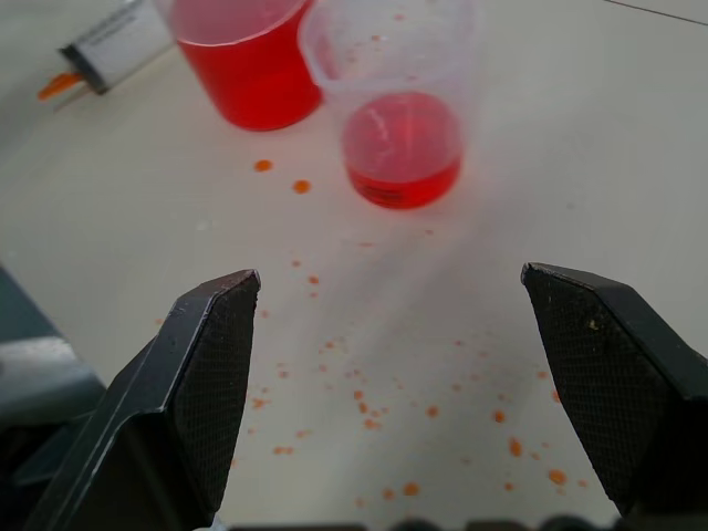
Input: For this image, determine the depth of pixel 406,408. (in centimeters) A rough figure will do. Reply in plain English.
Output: Measured from the camera, pixel 406,408 is 19 cm away.
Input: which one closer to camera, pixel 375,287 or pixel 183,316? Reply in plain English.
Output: Between pixel 375,287 and pixel 183,316, the one closer to the camera is pixel 183,316.
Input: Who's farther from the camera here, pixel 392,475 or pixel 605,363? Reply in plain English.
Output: Of pixel 392,475 and pixel 605,363, the one sitting further away is pixel 392,475.
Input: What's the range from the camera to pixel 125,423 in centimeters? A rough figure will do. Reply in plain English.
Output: In camera coordinates, pixel 125,423 has a depth of 6 cm.
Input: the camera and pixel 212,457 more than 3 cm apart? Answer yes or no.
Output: Yes.
